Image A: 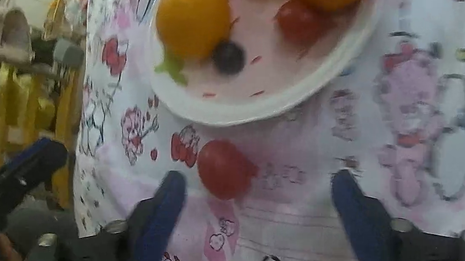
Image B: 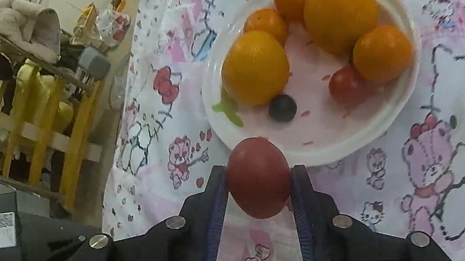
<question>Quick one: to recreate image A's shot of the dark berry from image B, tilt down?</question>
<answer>yes</answer>
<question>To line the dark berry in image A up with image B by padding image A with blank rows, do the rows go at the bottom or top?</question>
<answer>top</answer>
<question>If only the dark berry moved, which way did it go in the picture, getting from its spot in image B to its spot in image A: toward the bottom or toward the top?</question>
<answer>toward the top</answer>
